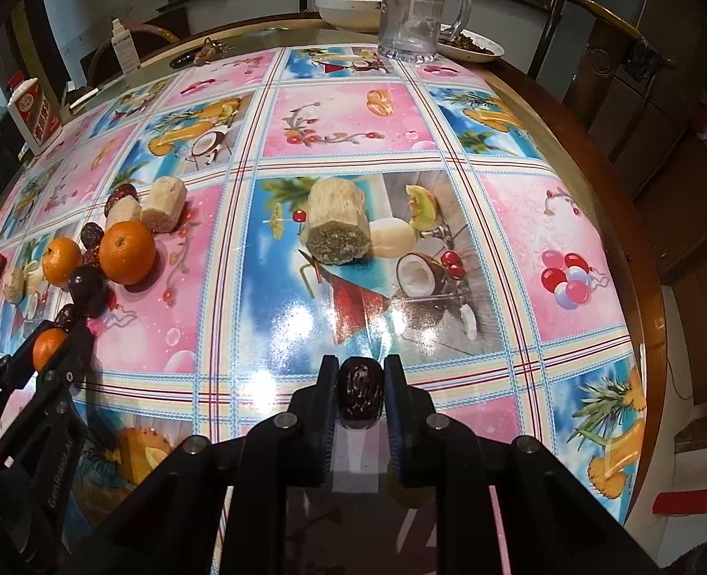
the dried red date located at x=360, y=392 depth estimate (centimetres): 11.0
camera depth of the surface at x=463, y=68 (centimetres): 29.4
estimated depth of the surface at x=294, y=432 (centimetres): 7.3
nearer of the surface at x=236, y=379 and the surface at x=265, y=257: surface at x=236, y=379
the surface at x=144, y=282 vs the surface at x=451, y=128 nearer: surface at x=144, y=282
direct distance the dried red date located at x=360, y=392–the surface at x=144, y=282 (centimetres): 13.9
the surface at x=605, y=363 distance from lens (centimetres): 12.2
